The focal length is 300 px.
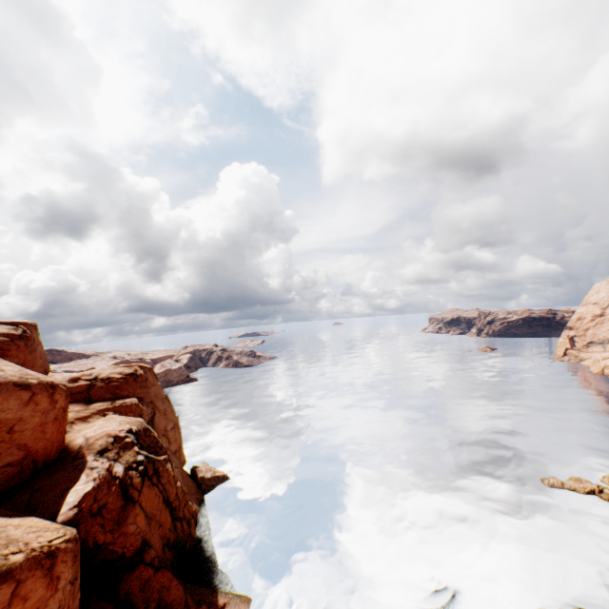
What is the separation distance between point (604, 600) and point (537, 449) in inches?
1110

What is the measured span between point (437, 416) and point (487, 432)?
1128 cm

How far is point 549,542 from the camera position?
32.2 m

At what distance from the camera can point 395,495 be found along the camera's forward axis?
139 ft

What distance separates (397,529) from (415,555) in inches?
153

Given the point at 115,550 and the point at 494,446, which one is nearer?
the point at 115,550

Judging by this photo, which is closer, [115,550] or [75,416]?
[115,550]

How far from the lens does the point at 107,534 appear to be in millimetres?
24375

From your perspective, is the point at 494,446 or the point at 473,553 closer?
the point at 473,553

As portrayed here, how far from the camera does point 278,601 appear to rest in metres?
28.3

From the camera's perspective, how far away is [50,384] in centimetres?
2975

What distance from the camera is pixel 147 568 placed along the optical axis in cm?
2589

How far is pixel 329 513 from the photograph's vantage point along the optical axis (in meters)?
39.7

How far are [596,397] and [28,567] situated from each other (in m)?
100

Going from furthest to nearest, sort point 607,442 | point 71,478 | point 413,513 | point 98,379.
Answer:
point 607,442 > point 98,379 > point 413,513 > point 71,478

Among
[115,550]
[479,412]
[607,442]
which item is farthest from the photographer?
[479,412]

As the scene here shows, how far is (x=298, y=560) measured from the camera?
3266 centimetres

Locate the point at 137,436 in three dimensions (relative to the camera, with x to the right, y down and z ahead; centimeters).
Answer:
(-1825, 1440, 3328)

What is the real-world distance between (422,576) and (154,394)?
46.5 metres

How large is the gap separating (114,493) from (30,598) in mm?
9324

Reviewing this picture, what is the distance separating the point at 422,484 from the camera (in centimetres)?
4400

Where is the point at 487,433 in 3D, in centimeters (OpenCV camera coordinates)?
(3495, 2460, 5809)

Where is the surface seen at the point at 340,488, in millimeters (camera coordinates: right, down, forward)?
(5251, 27098, 44812)
